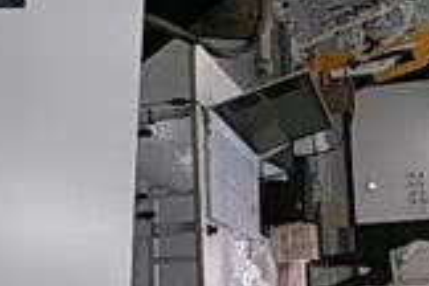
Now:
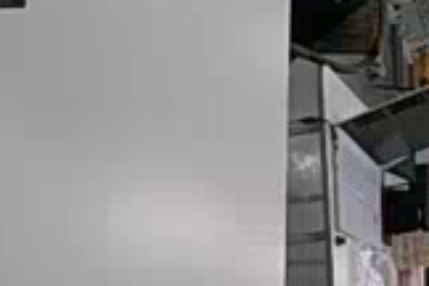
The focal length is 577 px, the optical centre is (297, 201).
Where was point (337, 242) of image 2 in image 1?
[208, 231]
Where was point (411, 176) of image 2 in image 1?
[290, 166]
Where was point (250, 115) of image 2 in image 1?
[89, 75]
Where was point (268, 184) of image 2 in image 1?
[113, 155]
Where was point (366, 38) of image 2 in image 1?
[246, 24]
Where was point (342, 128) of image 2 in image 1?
[216, 111]
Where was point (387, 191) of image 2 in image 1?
[266, 181]
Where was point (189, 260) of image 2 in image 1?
out of view
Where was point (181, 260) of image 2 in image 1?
out of view
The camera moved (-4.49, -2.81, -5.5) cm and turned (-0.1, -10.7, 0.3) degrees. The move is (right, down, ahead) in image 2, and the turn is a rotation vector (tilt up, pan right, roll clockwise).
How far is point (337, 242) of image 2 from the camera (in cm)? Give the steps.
Same point in image 1: (208, 231)
Lens distortion: small
With the camera's turn undone = (208, 231) rotated by (0.1, 10.7, -0.3) degrees = (317, 230)
Parallax in x = 317 - 337 = -20 px
Pixels from centre = 317 - 297 = 20 px
Depth = (focal length · move right - pixels from centre · move ahead) / parallax = (577 · (-4.49) - 20 · (-5.5)) / (-20) = (-2590.73 - (-110)) / (-20) = -2480.73 / (-20) = 124.0 cm
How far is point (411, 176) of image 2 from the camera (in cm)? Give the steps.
Same point in image 1: (290, 166)
Lens distortion: small
With the camera's turn undone = (290, 166) rotated by (0.1, 10.7, -0.3) degrees = (399, 164)
Parallax in x = 399 - 411 = -12 px
Pixels from centre = 399 - 297 = 102 px
Depth = (focal length · move right - pixels from centre · move ahead) / parallax = (577 · (-4.49) - 102 · (-5.5)) / (-12) = (-2590.73 - (-561)) / (-12) = -2029.73 / (-12) = 169.1 cm
